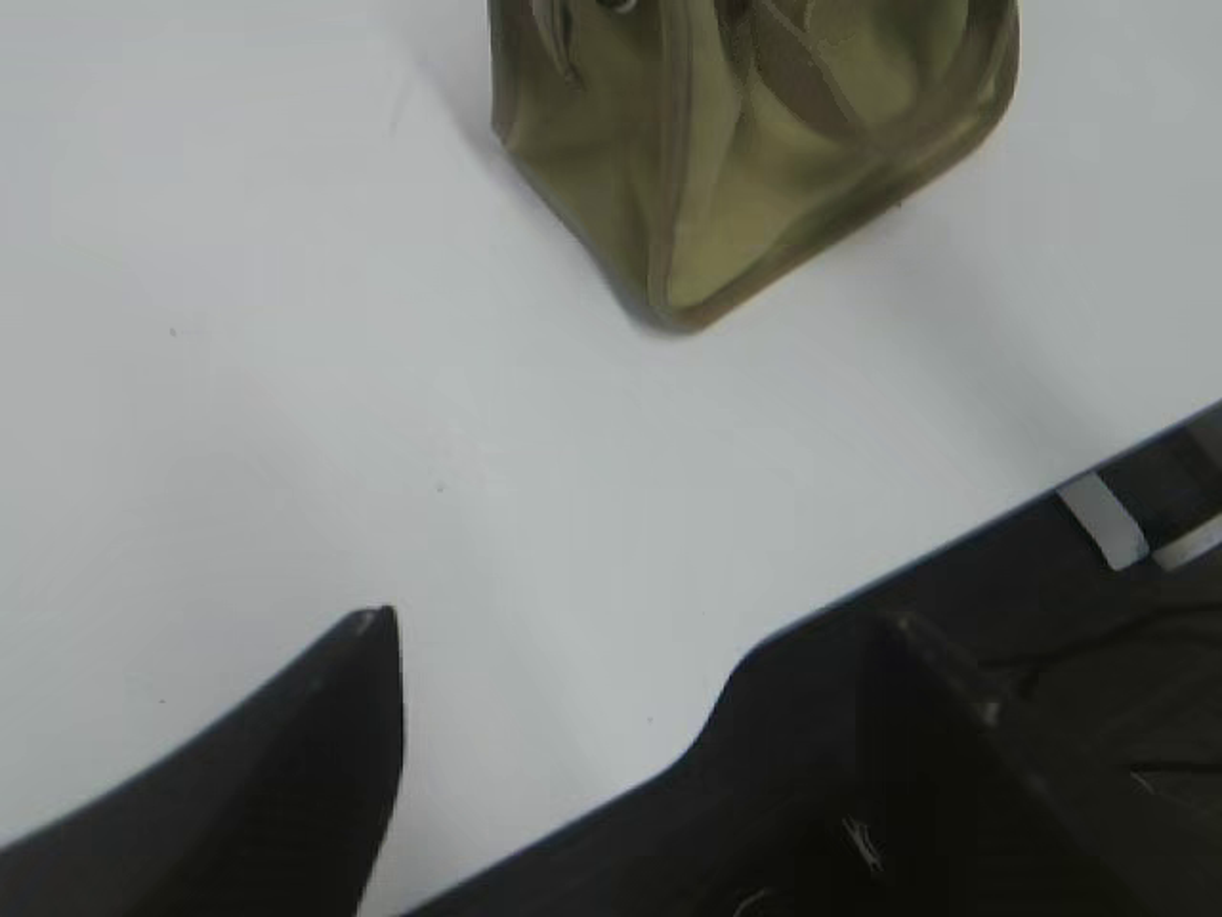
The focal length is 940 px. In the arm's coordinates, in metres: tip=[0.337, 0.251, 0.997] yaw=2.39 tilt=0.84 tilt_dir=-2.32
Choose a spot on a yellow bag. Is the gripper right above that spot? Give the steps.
Yellow bag: at (764, 134)
Spot straight below the gripper: (620, 822)
Offset right in the picture ≈ 0.053 m
Offset up in the picture ≈ 0.235 m
Picture right, in the arm's axes = (cos(yaw), sin(yaw)) = (cos(2.39), sin(2.39)) = (-0.731, 0.683)
Picture up, in the arm's axes = (-sin(yaw), cos(yaw)) = (-0.683, -0.731)
Move = offset right * picture right + offset up * picture up = 0.053 * (-0.731, 0.683) + 0.235 * (-0.683, -0.731) = (-0.199, -0.136) m
New position = tip + move = (0.337, 0.251) + (-0.199, -0.136) = (0.138, 0.115) m
Length of the move = sqrt((-0.199)^2 + (-0.136)^2) = 0.241 m
Lined up (within 0.02 m)? 0.241 >= 0.02, so no
